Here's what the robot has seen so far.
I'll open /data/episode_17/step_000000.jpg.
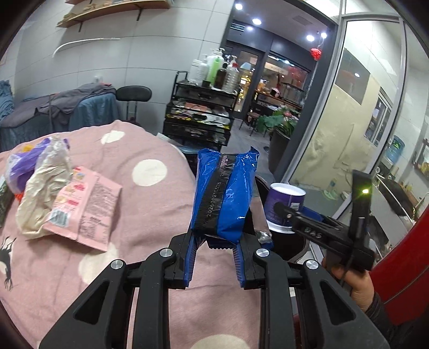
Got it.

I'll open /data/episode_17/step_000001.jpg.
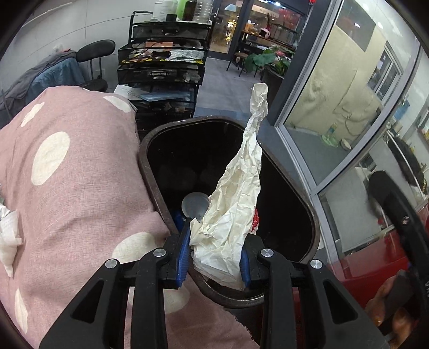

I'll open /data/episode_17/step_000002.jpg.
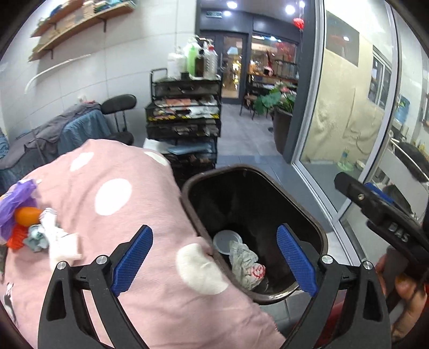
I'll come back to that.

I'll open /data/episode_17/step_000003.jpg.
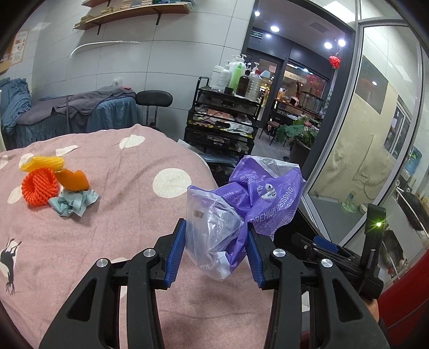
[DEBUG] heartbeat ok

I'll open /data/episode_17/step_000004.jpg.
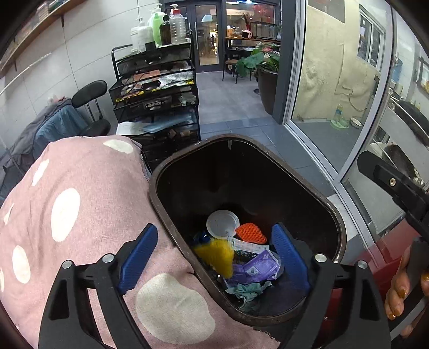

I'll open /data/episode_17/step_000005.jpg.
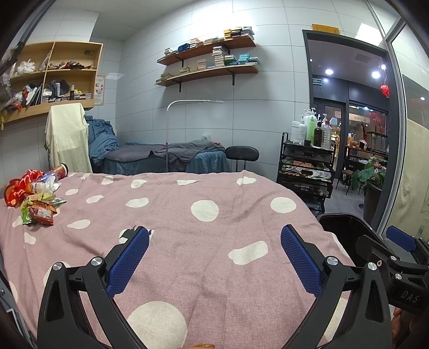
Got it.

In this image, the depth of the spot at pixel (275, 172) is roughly 58 inches.
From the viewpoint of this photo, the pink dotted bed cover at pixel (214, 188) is 19 inches away.
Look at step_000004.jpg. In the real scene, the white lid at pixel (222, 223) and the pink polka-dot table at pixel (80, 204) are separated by 15 inches, point to point.
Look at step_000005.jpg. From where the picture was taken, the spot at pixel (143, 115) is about 85 inches away.
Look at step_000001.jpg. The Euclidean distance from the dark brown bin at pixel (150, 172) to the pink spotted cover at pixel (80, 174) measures 4 inches.
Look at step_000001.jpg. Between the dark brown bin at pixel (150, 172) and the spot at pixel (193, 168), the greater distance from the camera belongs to the spot at pixel (193, 168).
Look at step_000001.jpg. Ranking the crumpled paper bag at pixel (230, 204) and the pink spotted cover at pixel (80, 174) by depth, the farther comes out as the pink spotted cover.
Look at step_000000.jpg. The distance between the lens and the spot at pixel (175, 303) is 5 inches.
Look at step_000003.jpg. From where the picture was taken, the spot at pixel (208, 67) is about 42 inches away.
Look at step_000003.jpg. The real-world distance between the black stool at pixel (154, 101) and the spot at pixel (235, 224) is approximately 51 inches.
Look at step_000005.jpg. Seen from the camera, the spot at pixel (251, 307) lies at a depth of 5 inches.
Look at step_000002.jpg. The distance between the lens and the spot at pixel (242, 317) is 5 inches.
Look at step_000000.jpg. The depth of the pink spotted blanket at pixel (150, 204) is 9 inches.
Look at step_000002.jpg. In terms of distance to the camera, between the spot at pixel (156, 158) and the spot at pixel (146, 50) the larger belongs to the spot at pixel (146, 50).
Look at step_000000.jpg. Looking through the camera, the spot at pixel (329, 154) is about 61 inches away.
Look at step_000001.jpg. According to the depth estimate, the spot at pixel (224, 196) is 4 inches from the camera.
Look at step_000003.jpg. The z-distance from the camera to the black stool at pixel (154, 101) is 44 inches.
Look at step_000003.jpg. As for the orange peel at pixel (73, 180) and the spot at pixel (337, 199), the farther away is the spot at pixel (337, 199).
